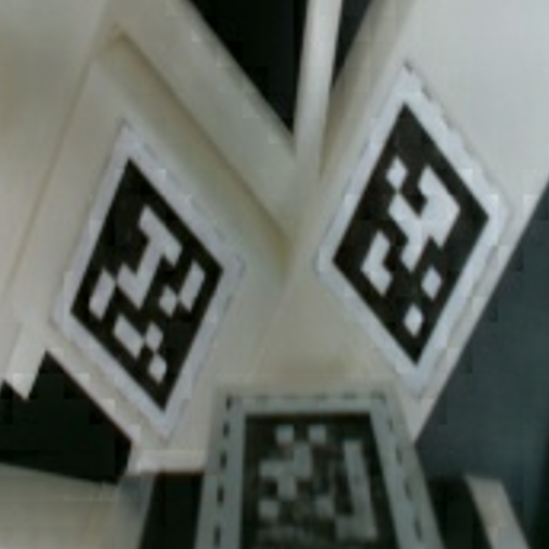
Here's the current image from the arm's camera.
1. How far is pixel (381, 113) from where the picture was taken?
Approximately 3.4 inches
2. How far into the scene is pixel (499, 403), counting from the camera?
Approximately 8.3 inches
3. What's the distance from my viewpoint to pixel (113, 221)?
Approximately 3.4 inches
